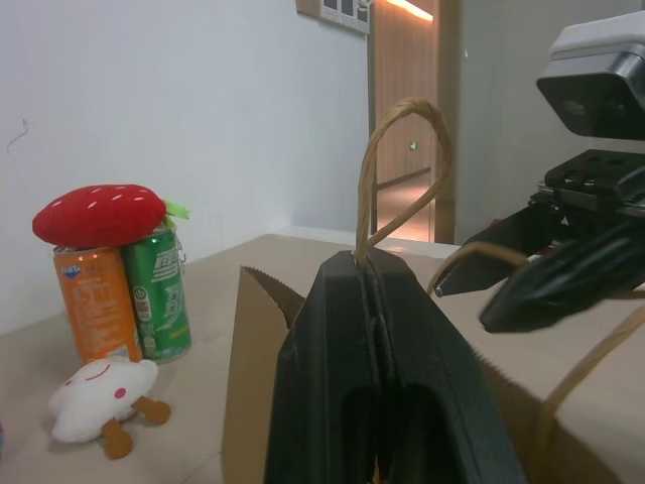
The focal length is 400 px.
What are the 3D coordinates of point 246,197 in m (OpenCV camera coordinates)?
(-0.160, -0.099, 0.837)

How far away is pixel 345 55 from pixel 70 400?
102.2 cm

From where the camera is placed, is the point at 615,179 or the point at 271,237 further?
the point at 271,237

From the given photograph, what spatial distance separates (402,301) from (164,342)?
0.401 metres

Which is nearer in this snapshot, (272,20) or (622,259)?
(622,259)

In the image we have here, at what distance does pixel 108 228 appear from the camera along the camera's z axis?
363 millimetres

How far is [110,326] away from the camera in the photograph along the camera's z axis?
1.242 ft

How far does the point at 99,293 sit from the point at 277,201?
1.868 feet

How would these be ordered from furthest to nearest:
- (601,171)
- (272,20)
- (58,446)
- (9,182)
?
(272,20) → (9,182) → (58,446) → (601,171)

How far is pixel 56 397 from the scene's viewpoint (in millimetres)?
327

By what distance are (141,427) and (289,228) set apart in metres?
0.638

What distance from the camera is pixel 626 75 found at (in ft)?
0.455

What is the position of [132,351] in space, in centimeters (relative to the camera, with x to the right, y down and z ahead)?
(-18.9, 10.7, 39.2)

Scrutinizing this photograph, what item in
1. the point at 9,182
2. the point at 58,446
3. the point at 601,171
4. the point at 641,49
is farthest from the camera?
the point at 9,182

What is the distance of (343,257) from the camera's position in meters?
0.090

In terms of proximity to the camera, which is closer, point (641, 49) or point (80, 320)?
point (641, 49)

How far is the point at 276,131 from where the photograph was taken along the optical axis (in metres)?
0.886

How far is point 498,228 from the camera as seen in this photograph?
0.202 metres

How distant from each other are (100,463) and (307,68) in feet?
2.914

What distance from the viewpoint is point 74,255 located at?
0.363 meters

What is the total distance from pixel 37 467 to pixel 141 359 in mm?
121

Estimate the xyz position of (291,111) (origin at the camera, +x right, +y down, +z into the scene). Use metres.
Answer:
(-0.070, -0.308, 0.918)

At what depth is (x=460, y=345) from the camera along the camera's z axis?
2.51 inches
